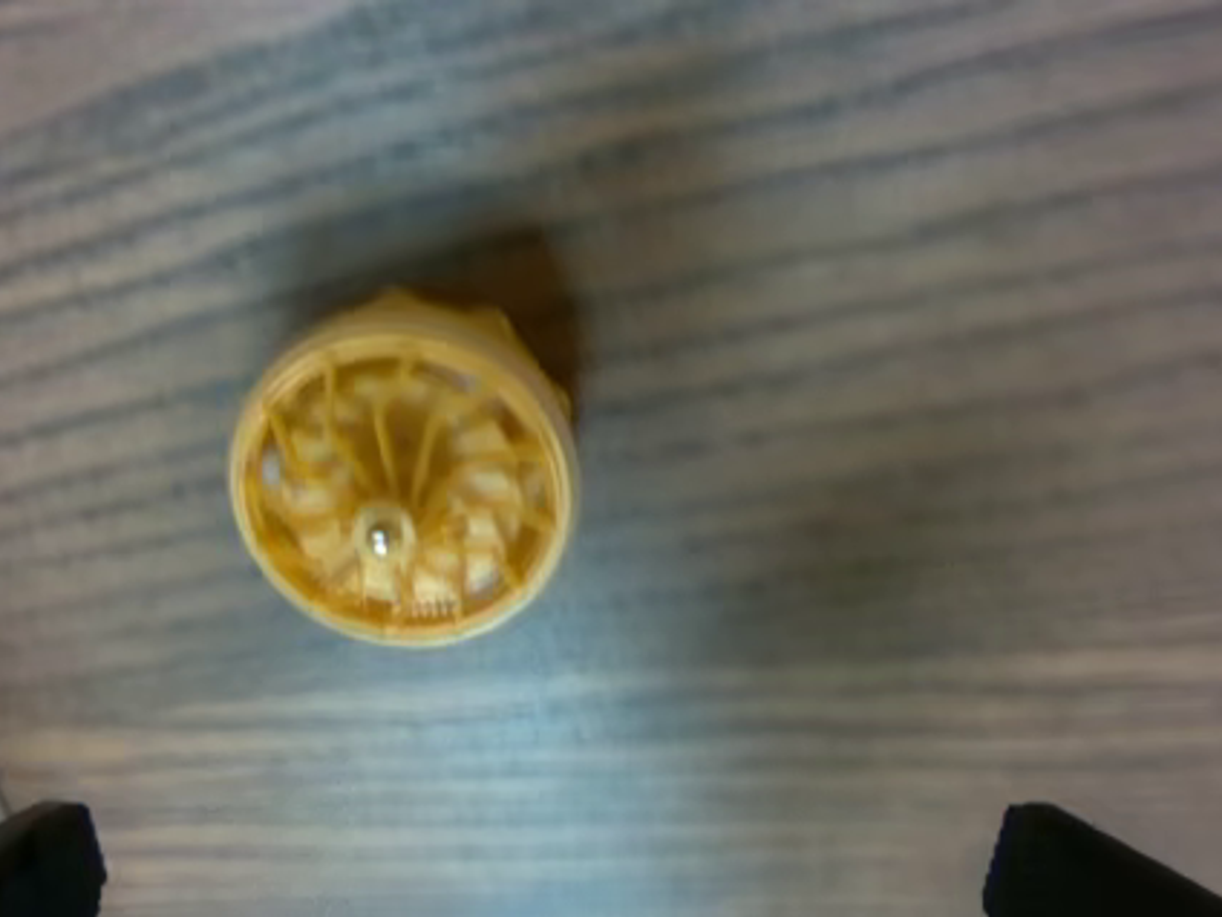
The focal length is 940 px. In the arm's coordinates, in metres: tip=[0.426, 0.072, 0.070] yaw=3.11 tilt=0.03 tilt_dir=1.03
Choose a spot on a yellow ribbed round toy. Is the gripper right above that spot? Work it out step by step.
Yellow ribbed round toy: pixel (402, 480)
Where the gripper would land: (536, 598)
Error right in the picture ≈ -0.019 m
Error up in the picture ≈ 0.021 m
Picture right, in the arm's axes = (cos(yaw), sin(yaw)) = (cos(3.11), sin(3.11)) = (-1.000, 0.032)
Picture up, in the arm's axes = (-sin(yaw), cos(yaw)) = (-0.032, -1.000)
Move = error right * picture right + error up * picture up = -0.019 * (-1.000, 0.032) + 0.021 * (-0.032, -1.000) = (0.018, -0.022) m
Goal = tip + move = (0.426, 0.072) + (0.018, -0.022) = (0.444, 0.050) m
Length of the move = sqrt(0.018^2 + (-0.022)^2) = 0.028 m
Lined up (within 0.02 m)? 0.028 >= 0.02, so no
